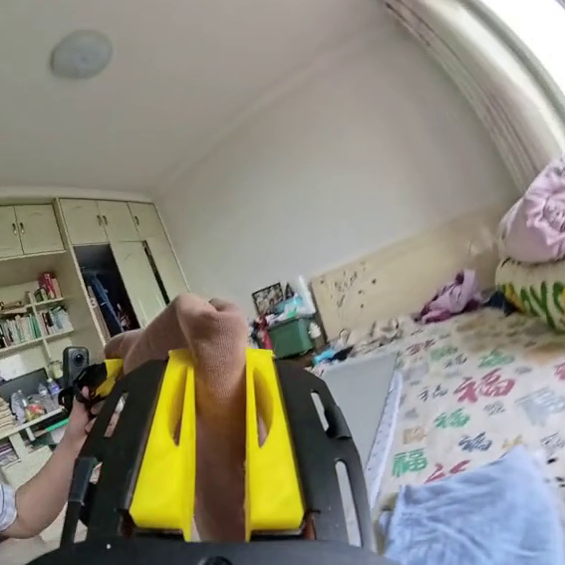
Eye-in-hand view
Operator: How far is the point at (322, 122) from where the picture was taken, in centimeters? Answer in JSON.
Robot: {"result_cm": 230.6}
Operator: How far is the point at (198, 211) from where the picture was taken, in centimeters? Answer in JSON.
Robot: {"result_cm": 290.3}
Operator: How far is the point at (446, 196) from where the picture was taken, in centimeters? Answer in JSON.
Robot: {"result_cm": 194.3}
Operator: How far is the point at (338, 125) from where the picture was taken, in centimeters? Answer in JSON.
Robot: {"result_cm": 225.2}
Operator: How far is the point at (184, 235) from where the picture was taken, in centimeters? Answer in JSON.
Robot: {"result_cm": 299.5}
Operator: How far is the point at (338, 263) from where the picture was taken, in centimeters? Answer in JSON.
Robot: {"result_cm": 229.6}
